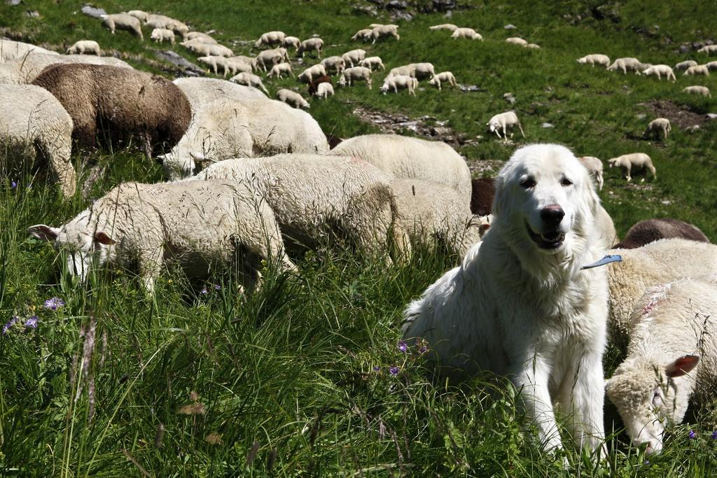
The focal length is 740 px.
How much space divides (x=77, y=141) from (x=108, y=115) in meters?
0.74

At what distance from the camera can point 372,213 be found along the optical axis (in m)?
7.69

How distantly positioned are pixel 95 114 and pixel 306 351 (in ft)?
22.6

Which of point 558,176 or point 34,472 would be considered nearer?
point 34,472

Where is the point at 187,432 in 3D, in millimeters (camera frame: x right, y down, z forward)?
(-711, 803, 3057)

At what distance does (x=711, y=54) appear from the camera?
3050cm

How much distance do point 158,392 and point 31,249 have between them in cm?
288

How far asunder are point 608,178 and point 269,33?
1850cm

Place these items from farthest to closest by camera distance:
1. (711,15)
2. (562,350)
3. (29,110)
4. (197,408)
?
(711,15) → (29,110) → (562,350) → (197,408)

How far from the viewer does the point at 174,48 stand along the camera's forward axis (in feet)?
87.5

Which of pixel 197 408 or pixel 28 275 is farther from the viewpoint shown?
pixel 28 275

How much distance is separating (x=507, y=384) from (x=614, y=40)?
31.6 metres

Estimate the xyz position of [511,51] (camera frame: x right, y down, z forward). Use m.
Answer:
(5.52, -6.77, 26.55)

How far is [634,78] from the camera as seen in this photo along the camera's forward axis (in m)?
25.3

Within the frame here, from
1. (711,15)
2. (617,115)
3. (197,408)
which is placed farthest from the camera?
(711,15)

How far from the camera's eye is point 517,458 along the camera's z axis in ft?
10.8

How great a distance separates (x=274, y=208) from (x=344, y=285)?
2.40m

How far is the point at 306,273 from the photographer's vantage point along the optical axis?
5.31 metres

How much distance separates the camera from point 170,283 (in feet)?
16.7

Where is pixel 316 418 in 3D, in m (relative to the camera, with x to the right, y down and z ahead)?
(-0.17, 0.72, 2.95)

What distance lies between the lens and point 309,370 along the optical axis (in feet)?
13.1

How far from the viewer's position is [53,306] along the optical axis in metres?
3.41

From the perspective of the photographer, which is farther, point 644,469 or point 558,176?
point 558,176
